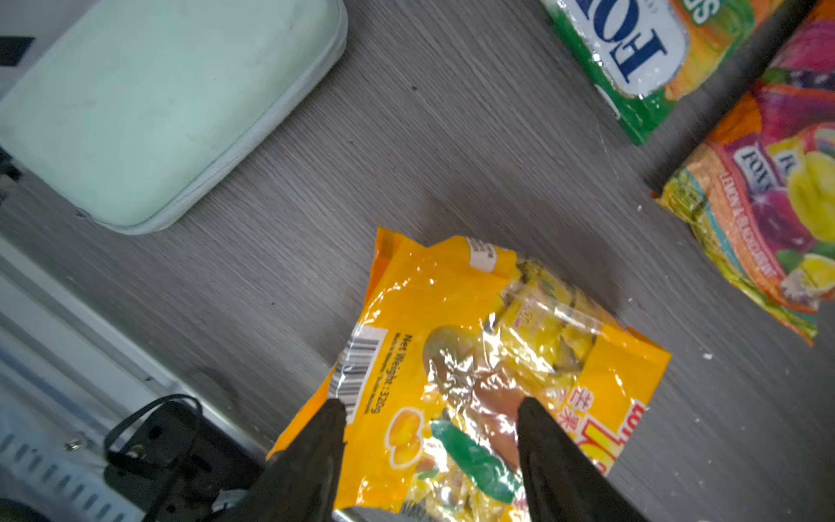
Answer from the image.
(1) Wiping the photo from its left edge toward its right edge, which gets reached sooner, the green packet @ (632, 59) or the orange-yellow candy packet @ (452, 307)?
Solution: the orange-yellow candy packet
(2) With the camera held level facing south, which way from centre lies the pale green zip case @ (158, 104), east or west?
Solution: east
